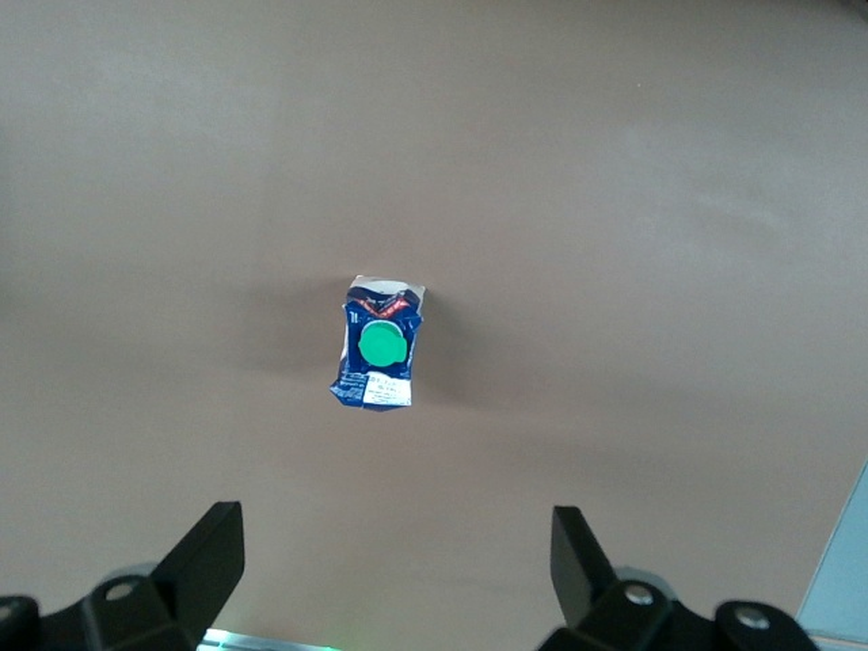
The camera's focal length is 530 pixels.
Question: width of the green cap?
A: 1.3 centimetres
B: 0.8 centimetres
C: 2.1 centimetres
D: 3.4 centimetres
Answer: D

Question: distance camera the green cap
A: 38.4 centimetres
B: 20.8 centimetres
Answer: A

